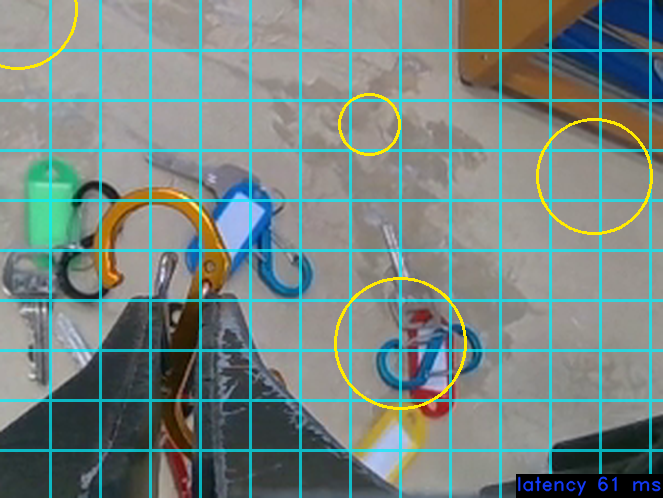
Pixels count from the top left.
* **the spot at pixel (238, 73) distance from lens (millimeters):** 407
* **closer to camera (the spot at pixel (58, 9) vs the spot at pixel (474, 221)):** spot at pixel (58, 9)
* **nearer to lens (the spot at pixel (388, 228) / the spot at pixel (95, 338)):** spot at pixel (95, 338)
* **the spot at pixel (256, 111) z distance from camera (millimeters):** 403
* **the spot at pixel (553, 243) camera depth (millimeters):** 471
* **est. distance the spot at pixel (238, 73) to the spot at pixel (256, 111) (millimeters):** 21
